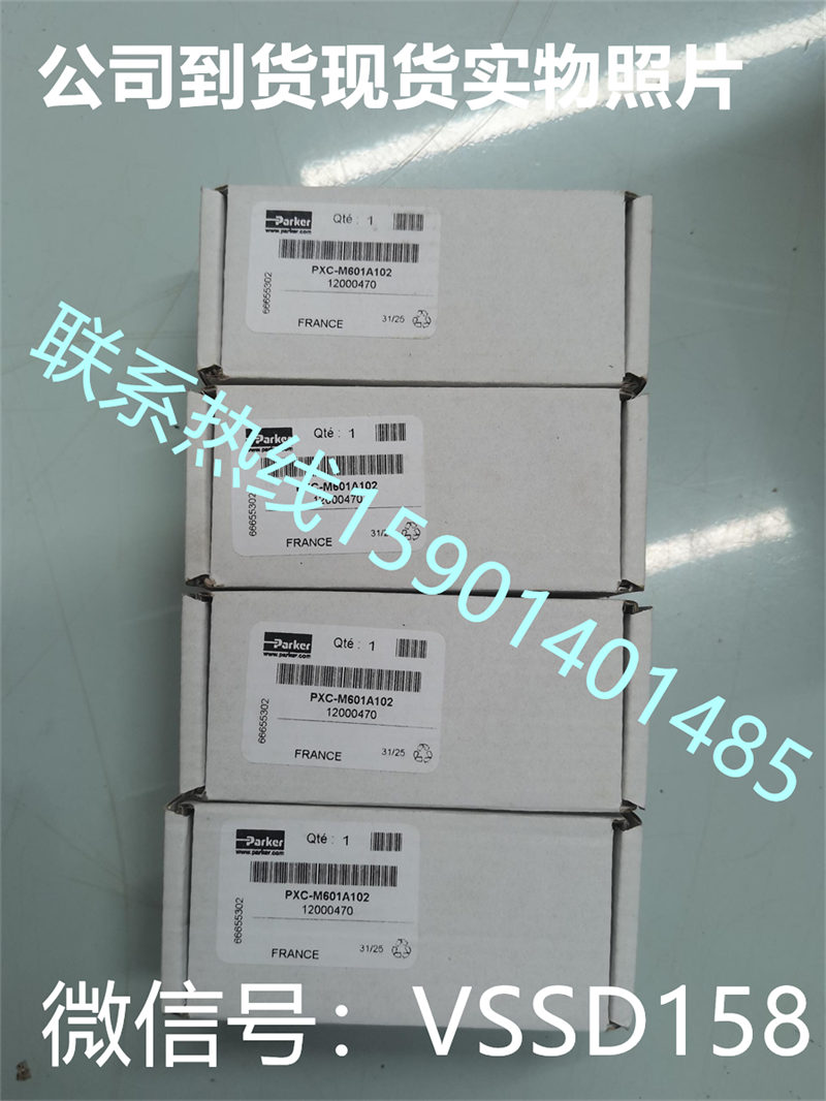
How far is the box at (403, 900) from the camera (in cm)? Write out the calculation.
Endpoints: (161, 906), (638, 925)
Real size ≈ 17.9 cm
Size in the image = sqrt((638 - 161)^2 + (925 - 906)^2) = 477 px
Focal length ≈ 860 px
Distance from the camera = focal length * real size / size in the image = 860 * 17.9 / 477 = 32.3 cm
